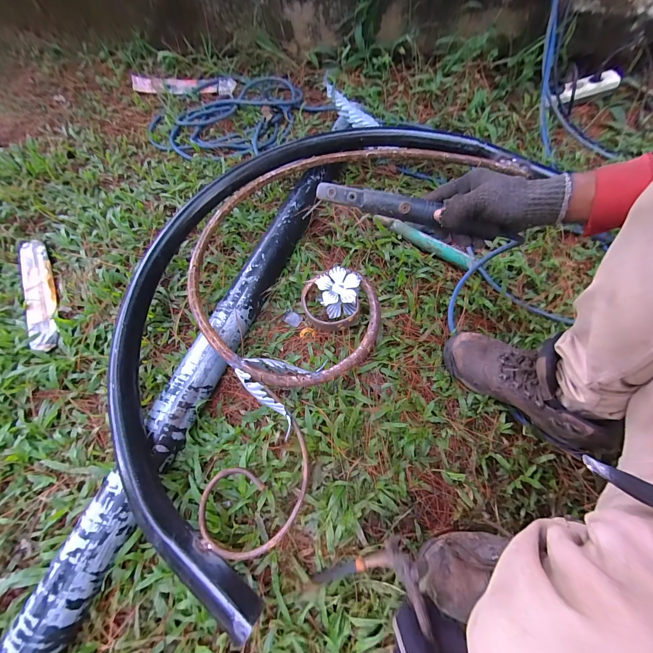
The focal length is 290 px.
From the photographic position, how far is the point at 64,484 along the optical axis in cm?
49.2

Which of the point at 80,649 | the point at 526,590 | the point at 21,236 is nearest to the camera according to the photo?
the point at 526,590

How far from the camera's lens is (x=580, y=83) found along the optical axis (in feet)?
2.593

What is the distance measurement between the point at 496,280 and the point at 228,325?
56.9cm

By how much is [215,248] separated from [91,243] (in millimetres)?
295

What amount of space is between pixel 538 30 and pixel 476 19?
0.167 m

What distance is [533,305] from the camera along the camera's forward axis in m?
0.617

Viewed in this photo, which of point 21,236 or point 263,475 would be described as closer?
point 263,475

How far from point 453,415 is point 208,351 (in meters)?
0.459

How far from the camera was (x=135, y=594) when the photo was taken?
0.410 m

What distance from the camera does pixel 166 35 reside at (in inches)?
37.30

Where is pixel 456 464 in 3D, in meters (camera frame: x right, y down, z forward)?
(0.225, 0.239, 0.503)

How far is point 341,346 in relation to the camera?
1.923ft

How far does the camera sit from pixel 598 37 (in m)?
0.791

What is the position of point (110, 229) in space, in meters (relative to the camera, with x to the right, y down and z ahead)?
(-0.521, -0.235, 0.704)

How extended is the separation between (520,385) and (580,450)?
0.164 metres

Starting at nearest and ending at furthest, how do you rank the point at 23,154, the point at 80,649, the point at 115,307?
the point at 80,649 → the point at 115,307 → the point at 23,154

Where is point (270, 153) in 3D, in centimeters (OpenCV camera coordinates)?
(-13.3, -40.9, 68.8)

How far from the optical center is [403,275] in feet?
2.114

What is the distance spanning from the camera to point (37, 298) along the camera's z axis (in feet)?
2.033

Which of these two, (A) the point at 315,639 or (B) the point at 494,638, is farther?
(A) the point at 315,639

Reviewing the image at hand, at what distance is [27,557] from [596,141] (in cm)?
150.7
